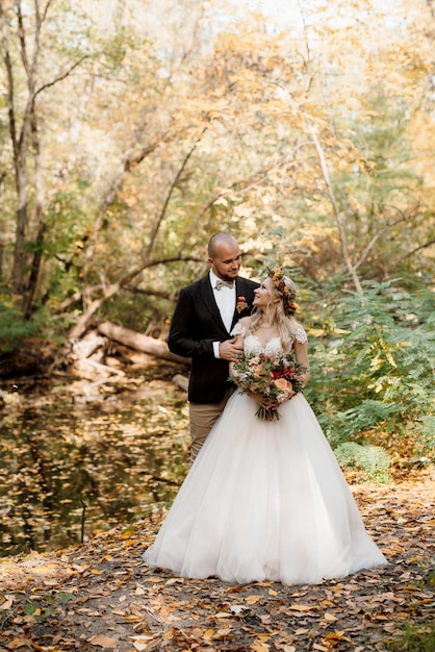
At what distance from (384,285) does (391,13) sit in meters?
5.43

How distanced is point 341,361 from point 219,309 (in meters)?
3.93

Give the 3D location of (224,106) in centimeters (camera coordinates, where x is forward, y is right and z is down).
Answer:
(1127, 11, -352)

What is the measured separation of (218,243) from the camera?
16.0 feet

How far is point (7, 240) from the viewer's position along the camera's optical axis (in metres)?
20.7

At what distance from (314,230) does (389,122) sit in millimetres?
10559

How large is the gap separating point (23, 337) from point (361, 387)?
1130 centimetres

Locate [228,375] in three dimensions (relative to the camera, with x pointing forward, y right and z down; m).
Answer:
(5.04, 0.08, 0.36)

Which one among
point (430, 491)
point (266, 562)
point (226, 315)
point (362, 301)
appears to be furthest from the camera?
point (362, 301)

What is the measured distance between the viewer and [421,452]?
725 centimetres

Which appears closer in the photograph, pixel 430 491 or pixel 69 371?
pixel 430 491

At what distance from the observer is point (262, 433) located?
181 inches

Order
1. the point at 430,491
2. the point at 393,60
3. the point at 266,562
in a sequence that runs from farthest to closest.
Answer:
the point at 393,60
the point at 430,491
the point at 266,562

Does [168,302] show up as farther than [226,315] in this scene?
Yes

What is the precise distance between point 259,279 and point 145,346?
31.9 feet

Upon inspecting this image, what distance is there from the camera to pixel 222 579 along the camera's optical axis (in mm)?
4367

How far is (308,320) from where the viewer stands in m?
9.05

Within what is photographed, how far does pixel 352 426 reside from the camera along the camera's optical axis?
7.84m

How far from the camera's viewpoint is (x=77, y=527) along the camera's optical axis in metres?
7.64

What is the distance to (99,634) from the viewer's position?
3.64 m

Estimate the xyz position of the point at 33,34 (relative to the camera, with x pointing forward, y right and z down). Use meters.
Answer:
(18.67, -4.89, -7.75)

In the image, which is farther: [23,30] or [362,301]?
[23,30]

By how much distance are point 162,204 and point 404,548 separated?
15.7 meters
